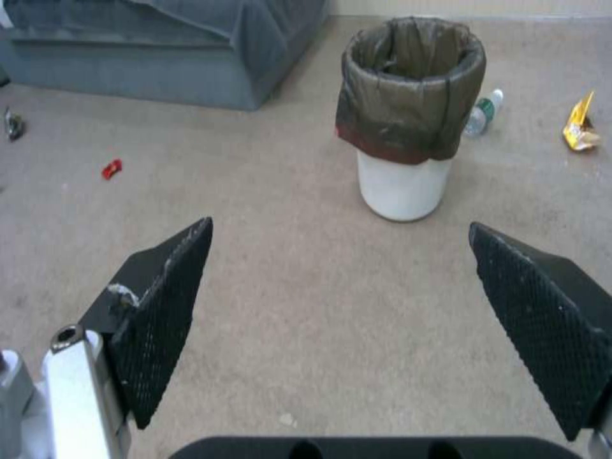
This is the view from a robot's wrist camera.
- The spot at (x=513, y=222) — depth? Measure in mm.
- 659 millimeters.
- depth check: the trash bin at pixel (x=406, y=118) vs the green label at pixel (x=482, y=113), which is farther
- The green label.
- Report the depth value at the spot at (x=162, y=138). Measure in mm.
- 1056 millimeters.
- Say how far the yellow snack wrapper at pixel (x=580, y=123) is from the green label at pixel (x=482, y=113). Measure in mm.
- 251 millimeters.
